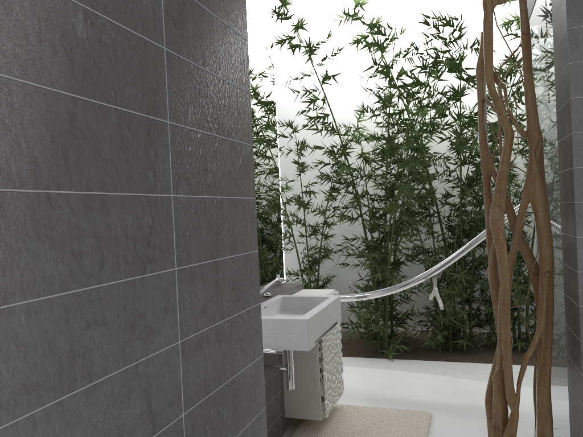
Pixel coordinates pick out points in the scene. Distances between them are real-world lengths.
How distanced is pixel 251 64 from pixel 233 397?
8.08 feet

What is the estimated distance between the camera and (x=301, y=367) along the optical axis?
9.99 feet

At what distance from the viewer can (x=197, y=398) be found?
3.18 ft

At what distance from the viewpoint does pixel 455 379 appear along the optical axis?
12.8 ft

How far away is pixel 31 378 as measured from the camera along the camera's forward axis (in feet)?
1.99

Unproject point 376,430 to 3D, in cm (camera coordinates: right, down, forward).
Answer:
(51, 127, 302)

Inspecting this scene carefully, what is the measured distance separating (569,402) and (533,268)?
65cm

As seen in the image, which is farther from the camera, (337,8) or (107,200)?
(337,8)

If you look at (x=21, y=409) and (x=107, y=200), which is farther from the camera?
(x=107, y=200)

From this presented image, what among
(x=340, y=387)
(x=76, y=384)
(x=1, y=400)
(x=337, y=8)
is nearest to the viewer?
(x=1, y=400)

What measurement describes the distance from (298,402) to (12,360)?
2674mm

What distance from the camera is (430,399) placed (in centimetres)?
352

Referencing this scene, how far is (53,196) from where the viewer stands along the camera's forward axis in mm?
651

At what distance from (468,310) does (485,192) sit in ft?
11.8

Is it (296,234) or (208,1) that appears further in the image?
(296,234)

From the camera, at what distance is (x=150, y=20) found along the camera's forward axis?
0.87 metres

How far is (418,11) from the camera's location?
19.9ft

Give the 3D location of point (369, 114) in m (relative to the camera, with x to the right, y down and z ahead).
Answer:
(0.98, -1.30, 6.30)

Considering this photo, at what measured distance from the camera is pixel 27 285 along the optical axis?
0.61m

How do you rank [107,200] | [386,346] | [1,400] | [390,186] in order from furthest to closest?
1. [390,186]
2. [386,346]
3. [107,200]
4. [1,400]

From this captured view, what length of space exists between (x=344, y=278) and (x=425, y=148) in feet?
6.23

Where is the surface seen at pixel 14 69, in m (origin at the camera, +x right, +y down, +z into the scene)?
(-0.33, -0.18, 0.60)

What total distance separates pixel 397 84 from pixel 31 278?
238 inches
